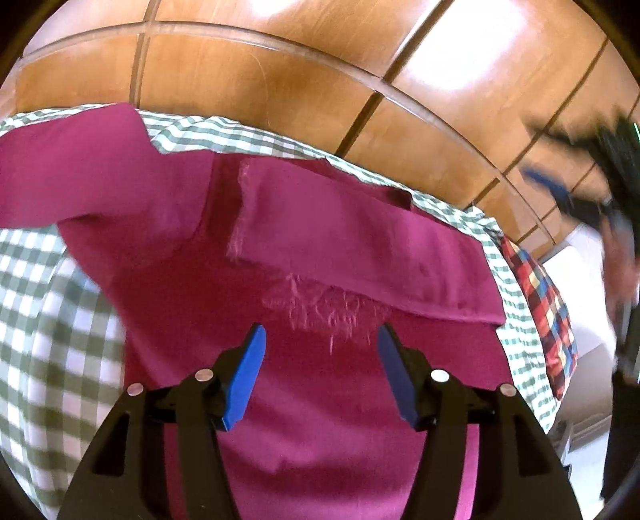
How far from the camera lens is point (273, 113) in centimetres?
35.8

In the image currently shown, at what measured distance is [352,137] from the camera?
41.8 centimetres

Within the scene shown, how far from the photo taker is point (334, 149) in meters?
0.436

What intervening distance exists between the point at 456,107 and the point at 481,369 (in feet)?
1.518

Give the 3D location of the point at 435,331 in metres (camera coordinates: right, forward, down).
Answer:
(0.112, 0.215, 0.062)

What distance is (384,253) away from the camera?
230 mm

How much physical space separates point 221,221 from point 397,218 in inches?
7.03

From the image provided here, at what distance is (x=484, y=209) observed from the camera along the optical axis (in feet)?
1.990

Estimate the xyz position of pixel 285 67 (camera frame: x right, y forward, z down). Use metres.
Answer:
(-0.053, 0.291, -0.317)

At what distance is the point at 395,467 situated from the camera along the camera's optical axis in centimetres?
12.0

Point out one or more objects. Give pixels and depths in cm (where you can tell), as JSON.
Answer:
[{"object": "maroon sweater", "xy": [320, 440], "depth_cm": 11.9}, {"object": "checked bedcover", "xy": [36, 320]}]

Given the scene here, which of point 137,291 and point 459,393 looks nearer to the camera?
point 459,393

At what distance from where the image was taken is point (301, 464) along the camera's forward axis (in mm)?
106

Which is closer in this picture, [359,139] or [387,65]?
[387,65]

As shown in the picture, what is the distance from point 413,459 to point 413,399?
116 mm

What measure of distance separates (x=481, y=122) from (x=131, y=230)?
23.83 inches

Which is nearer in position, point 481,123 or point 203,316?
point 203,316

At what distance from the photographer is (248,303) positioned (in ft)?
0.496
